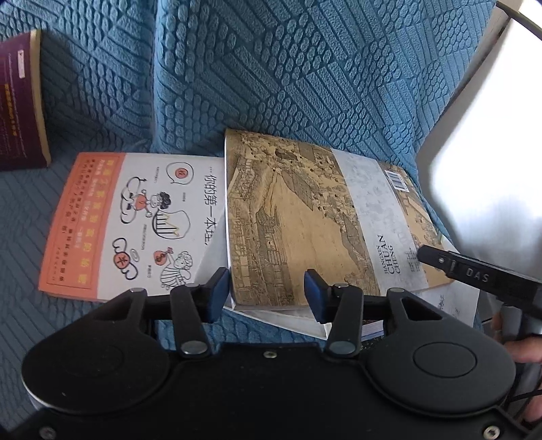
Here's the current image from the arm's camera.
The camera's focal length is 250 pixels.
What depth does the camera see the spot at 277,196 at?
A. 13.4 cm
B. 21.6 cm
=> B. 21.6 cm
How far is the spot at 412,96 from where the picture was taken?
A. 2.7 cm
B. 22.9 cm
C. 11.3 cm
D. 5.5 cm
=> B. 22.9 cm
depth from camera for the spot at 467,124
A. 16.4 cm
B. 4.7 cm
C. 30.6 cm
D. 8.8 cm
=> C. 30.6 cm
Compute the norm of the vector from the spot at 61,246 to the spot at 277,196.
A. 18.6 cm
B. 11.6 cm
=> A. 18.6 cm
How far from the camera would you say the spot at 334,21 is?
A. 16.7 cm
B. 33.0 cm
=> A. 16.7 cm
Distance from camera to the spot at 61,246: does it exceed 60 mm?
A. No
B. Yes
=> B. Yes
